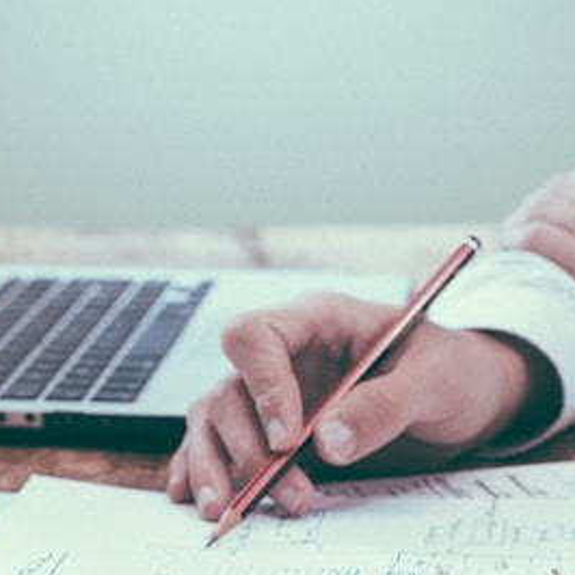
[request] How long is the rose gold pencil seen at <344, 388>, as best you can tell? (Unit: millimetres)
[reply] Around 141 mm.
